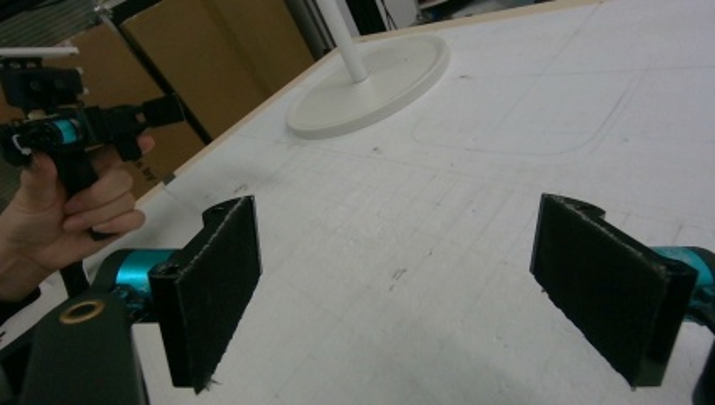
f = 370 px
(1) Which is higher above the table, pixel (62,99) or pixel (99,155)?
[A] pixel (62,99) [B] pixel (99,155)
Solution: [A]
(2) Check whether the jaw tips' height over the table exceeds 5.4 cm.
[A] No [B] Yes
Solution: [B]
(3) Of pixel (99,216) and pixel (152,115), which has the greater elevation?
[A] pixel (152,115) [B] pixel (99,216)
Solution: [A]
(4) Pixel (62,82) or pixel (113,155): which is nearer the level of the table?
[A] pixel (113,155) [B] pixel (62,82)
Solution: [A]
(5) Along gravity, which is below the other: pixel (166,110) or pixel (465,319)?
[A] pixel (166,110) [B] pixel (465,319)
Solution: [B]
